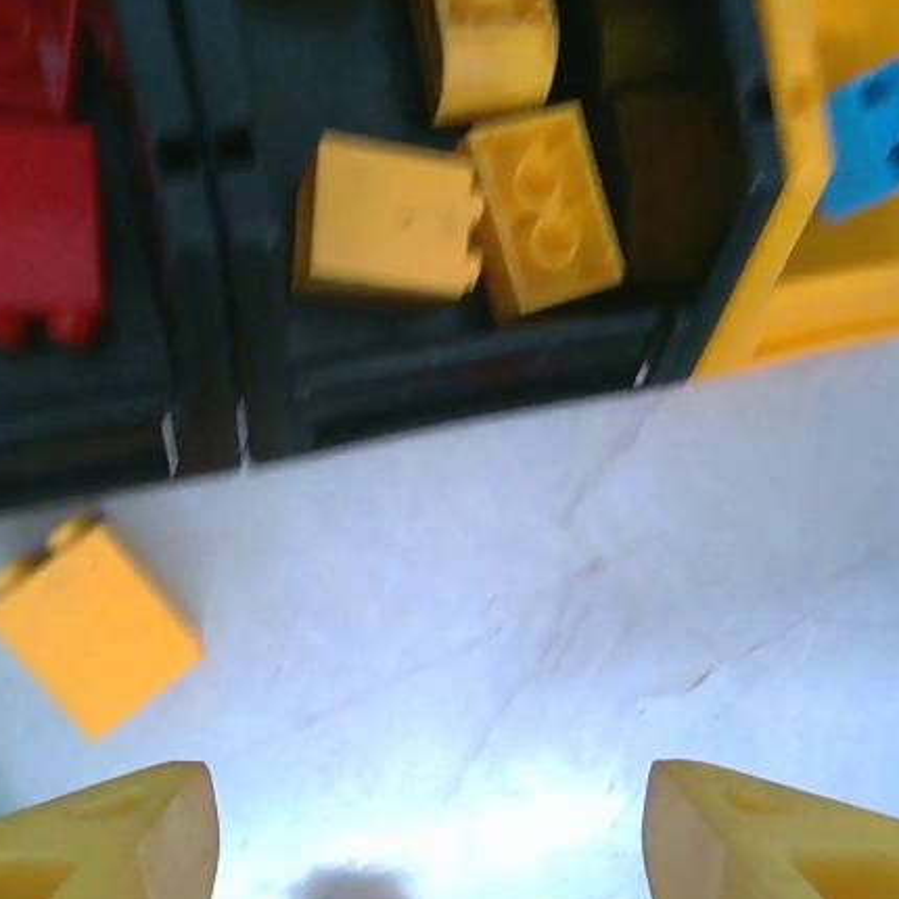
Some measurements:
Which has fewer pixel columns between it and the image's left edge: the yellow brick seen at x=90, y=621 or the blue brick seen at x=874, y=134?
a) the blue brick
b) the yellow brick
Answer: b
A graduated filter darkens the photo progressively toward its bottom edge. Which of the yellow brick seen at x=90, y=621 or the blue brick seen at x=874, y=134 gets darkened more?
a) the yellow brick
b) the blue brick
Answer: a
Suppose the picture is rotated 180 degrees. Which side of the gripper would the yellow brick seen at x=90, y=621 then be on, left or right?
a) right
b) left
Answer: a
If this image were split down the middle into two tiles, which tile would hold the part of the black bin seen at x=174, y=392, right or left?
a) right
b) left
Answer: b
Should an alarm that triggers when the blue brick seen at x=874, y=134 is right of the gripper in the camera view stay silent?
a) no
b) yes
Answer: a
